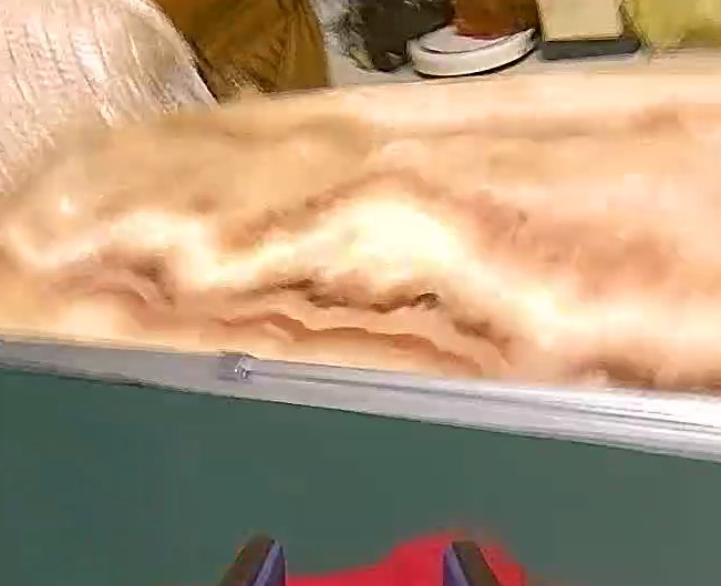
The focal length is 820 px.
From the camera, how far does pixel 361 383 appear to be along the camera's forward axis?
27.6 cm

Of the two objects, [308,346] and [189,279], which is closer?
[308,346]

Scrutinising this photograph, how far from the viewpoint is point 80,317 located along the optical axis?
36.0cm

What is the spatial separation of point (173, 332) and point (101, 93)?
381mm

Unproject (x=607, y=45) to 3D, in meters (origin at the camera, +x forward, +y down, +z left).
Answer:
(1.582, -0.513, -0.497)

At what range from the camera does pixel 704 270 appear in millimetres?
300

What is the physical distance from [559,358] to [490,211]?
10.3 cm

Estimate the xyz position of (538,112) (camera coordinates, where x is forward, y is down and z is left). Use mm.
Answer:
(430, -98, -95)

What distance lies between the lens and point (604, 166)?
1.229ft

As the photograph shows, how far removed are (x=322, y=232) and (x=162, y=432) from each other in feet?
0.45

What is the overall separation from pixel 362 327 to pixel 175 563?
0.12m

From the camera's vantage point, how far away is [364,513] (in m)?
0.23

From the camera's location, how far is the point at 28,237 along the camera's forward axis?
0.46m

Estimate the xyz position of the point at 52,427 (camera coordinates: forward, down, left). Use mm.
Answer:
(296, 49, 118)

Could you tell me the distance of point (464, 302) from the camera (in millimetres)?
316

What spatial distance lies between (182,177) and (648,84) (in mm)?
269

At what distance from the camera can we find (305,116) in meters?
0.49

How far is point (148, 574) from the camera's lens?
231 mm

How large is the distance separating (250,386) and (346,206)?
0.440 feet
